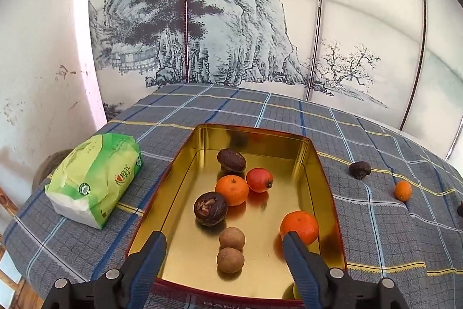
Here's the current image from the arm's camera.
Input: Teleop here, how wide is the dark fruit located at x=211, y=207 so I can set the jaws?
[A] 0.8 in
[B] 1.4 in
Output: B
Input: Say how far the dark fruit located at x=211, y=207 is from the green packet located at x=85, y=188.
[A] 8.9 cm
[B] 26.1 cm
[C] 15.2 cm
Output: C
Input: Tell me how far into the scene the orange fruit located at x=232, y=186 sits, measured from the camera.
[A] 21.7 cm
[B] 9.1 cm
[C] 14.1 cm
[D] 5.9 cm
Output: A
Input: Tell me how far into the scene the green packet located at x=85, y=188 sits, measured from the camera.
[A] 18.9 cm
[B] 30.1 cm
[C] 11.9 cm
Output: A
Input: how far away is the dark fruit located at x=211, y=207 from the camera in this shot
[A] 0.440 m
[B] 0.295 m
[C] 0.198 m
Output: C
